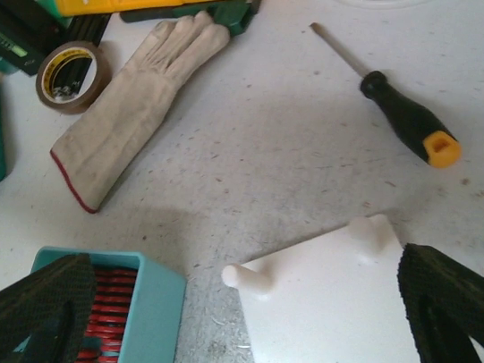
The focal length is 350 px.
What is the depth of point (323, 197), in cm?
28.0
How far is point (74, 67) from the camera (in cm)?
47.6
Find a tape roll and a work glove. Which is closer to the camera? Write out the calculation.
Tape roll: at (70, 78), depth ~ 47.1 cm
Work glove: at (141, 105), depth ~ 36.9 cm
Compare the depths: 36.9 < 47.1
Answer: work glove
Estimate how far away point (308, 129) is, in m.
0.31
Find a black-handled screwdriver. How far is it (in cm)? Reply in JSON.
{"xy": [404, 117], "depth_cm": 25.8}
